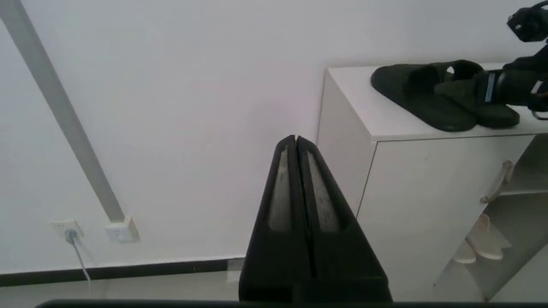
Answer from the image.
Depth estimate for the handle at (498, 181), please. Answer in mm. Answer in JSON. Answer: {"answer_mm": 449}
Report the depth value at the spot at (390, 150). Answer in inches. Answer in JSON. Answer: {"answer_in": 15.1}
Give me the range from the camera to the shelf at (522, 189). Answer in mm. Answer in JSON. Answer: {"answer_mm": 601}
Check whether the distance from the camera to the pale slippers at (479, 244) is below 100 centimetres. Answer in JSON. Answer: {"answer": true}
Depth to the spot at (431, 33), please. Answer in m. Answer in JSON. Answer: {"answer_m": 0.586}
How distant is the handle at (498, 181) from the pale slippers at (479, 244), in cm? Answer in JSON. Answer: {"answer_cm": 34.3}
